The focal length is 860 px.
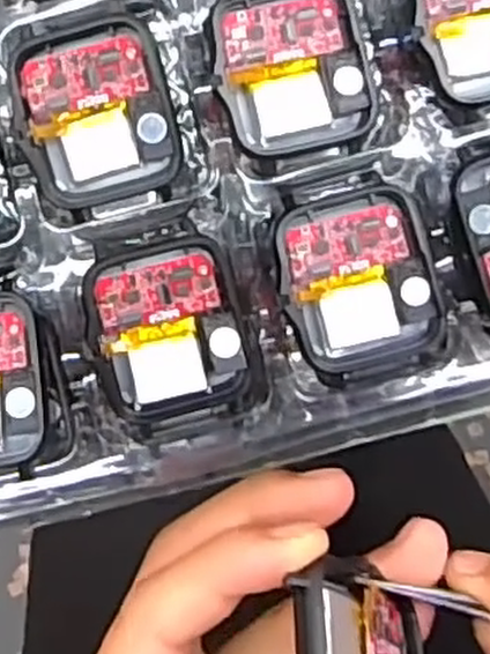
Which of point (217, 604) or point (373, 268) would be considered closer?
point (217, 604)

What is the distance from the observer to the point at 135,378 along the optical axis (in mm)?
218

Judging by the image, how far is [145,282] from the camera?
8.39 inches

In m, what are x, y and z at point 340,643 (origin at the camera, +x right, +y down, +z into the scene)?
(0.020, 0.068, 0.198)

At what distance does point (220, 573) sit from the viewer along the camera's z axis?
0.198 metres

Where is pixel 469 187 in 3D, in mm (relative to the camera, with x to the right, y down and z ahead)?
(57, -36, 225)

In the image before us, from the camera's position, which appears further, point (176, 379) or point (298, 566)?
point (176, 379)

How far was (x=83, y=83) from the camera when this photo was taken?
0.205 m

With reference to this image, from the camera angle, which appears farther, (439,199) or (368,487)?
(368,487)

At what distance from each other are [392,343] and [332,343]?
0.015m

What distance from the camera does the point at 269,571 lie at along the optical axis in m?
0.195

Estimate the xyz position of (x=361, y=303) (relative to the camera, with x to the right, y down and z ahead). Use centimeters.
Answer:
(2.9, -0.6, 22.4)

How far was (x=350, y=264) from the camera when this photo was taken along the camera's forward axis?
0.729 ft

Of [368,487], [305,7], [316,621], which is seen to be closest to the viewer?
[316,621]

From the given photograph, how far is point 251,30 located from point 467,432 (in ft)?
2.930

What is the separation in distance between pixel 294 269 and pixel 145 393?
4.9 centimetres

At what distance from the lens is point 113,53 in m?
0.203

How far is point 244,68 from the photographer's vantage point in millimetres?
213

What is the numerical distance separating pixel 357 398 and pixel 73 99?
107mm

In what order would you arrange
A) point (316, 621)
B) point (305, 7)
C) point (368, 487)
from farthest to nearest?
point (368, 487), point (305, 7), point (316, 621)

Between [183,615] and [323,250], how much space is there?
0.093 metres

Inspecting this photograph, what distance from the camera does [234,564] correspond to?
19.7 centimetres

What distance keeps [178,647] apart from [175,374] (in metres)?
0.063
